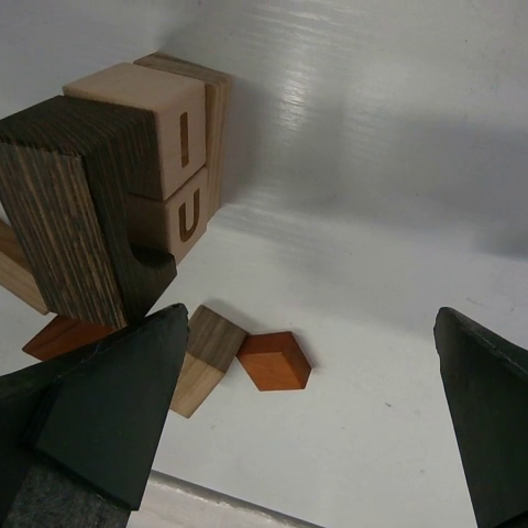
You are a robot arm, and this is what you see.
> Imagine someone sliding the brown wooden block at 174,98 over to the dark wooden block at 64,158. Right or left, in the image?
Left.
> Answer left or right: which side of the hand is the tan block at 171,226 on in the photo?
Left.
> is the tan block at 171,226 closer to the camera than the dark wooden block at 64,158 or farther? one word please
Farther.
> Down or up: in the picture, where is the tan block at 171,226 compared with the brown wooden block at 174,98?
Down.
